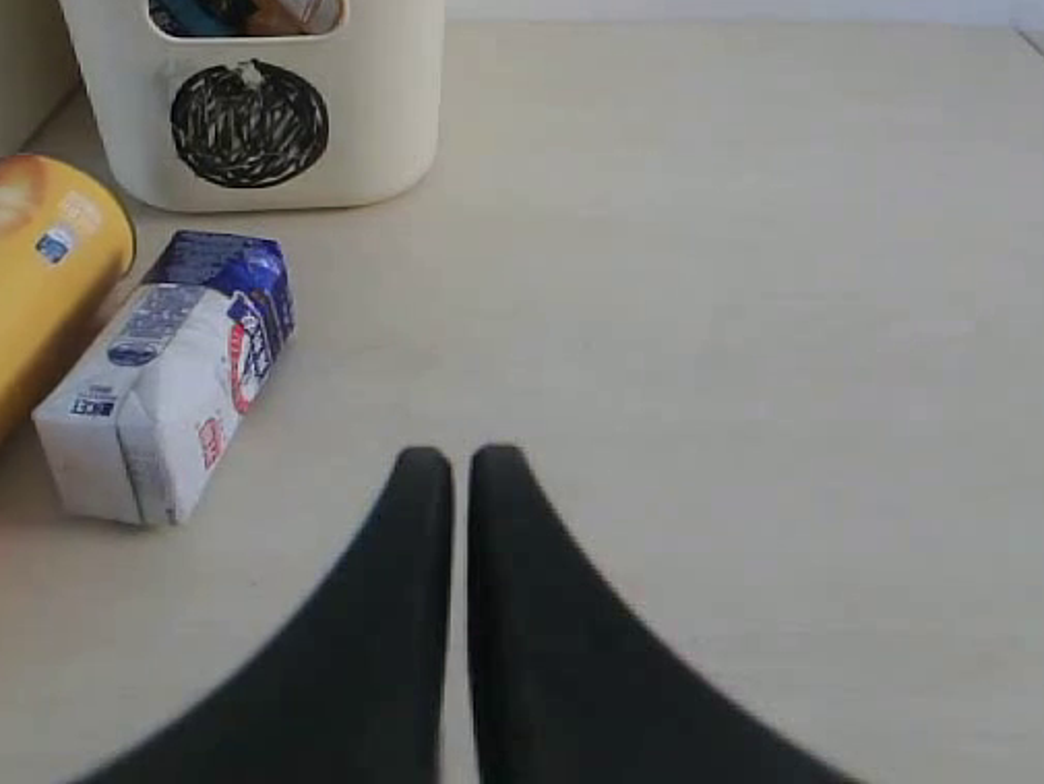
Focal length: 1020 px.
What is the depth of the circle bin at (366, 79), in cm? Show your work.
Real span ≈ 15.6 cm
Edge pixels: (63, 1), (443, 1)
Span in the image = 443 − 63 = 380 px
Depth = focal length × real span / span in the image = 1020 × 15.6 / 380 = 41.9 cm
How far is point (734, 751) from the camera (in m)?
0.06
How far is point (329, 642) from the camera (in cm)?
7.6
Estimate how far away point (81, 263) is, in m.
0.38
